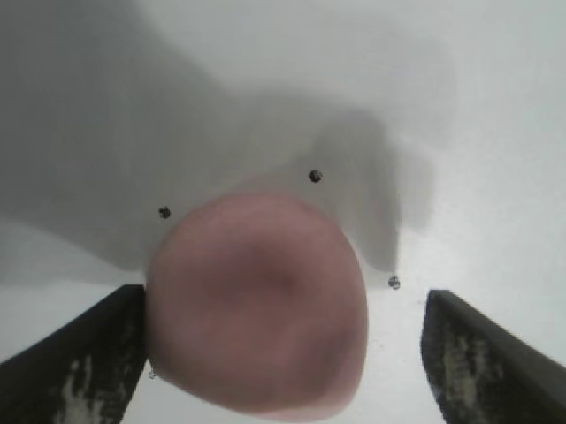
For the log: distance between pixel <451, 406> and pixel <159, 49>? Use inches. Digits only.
4.6
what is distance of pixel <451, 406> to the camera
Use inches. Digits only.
4.2
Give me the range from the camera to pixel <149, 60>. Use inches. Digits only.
5.0
